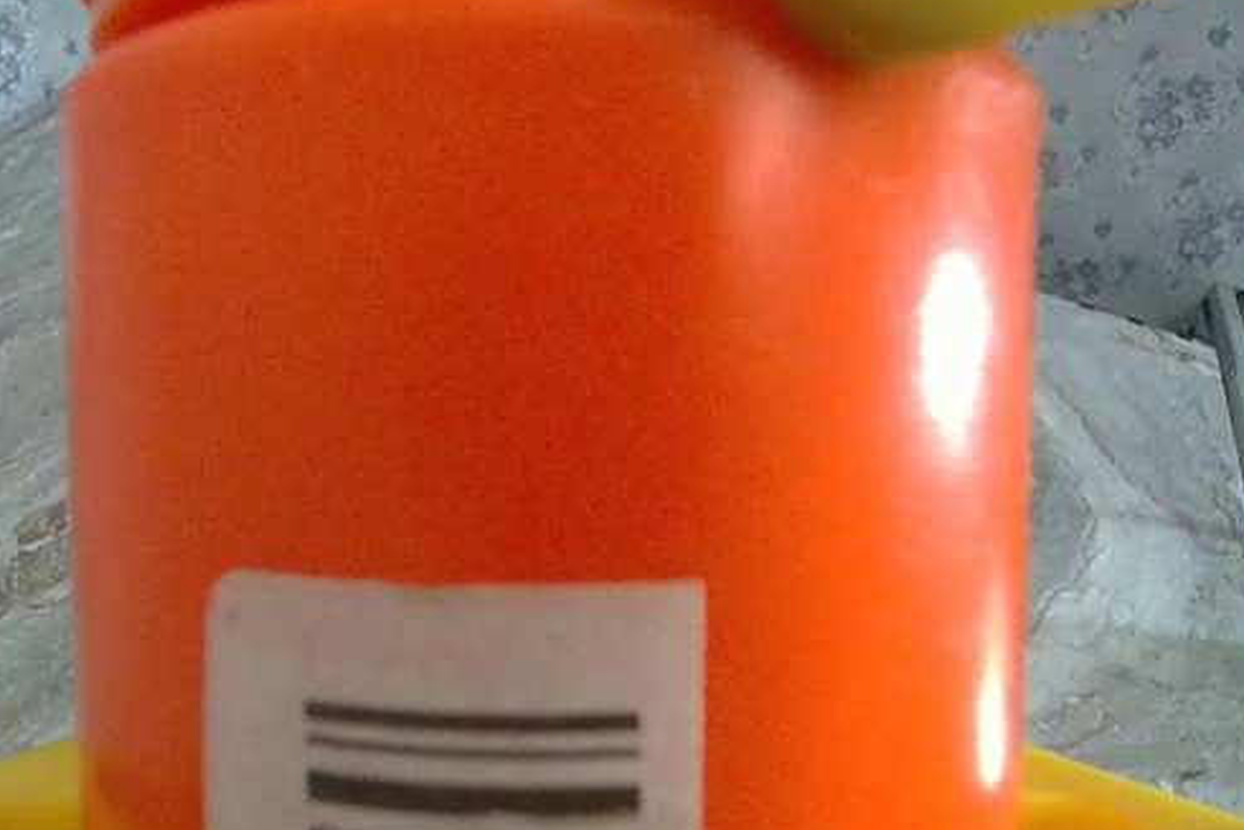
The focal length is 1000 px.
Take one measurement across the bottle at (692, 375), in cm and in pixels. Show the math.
Physical span ≈ 5.1 cm
Opposite edges: (69, 375), (1032, 375)
Span in pixels = 1032 − 69 = 963 px
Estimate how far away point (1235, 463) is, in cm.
51.2
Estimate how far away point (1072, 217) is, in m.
0.64
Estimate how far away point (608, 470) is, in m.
0.04
